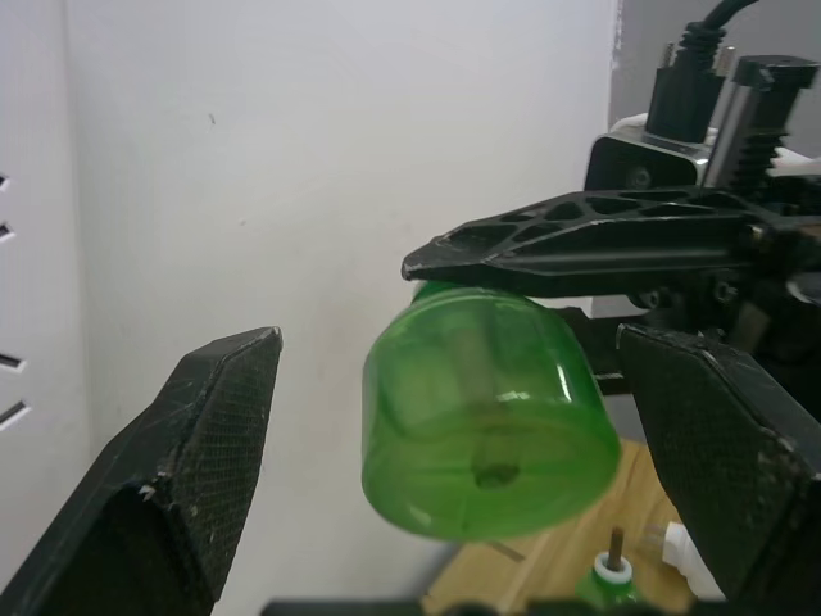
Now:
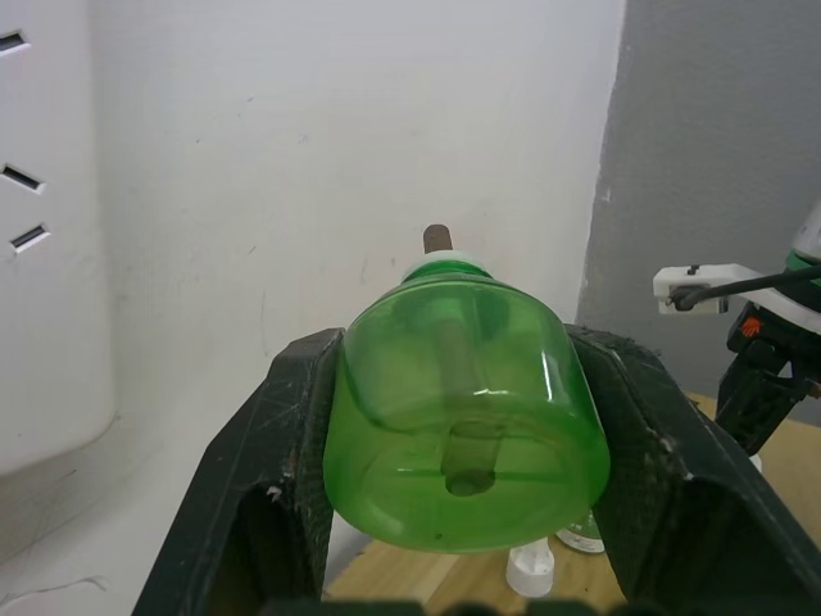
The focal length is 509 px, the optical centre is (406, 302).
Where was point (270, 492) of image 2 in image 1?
on the gripper
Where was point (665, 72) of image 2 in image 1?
hidden
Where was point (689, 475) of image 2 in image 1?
on the gripper
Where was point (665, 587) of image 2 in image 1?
on the gripper
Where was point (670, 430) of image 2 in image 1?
on the gripper
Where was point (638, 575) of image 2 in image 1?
on the gripper
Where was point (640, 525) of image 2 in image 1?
on the gripper
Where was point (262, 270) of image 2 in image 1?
hidden
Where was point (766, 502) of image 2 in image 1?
on the gripper
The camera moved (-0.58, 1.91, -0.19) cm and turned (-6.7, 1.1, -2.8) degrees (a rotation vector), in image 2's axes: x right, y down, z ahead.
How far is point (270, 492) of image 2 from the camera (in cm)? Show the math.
In image 1: it moves with the camera, so can't triangulate
Depth by eye ≈ 5.9 cm
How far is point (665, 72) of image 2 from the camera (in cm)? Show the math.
In image 1: hidden, so can't triangulate
Depth by eye ≈ 57.5 cm
